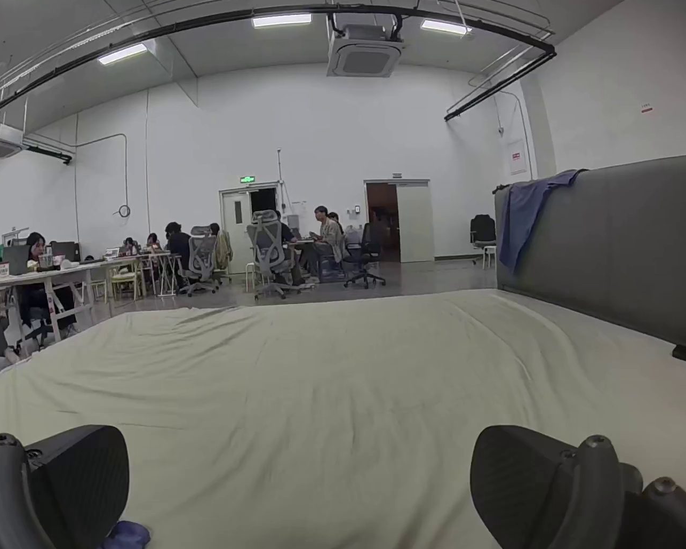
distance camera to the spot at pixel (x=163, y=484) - 1.0 feet
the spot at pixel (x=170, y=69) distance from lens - 15.1 feet
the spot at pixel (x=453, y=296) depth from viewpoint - 4.5 feet
